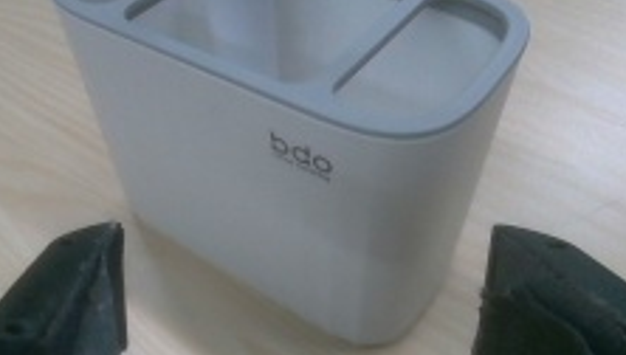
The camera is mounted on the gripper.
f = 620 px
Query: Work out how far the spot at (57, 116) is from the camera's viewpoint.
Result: 0.329 m
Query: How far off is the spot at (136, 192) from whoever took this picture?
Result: 0.257 m
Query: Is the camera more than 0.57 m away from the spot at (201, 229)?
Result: nope
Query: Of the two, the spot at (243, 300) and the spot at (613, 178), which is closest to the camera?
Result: the spot at (243, 300)
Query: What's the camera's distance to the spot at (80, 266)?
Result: 0.080 m
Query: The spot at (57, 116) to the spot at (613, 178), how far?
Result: 0.284 m
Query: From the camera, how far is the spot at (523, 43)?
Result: 0.176 m
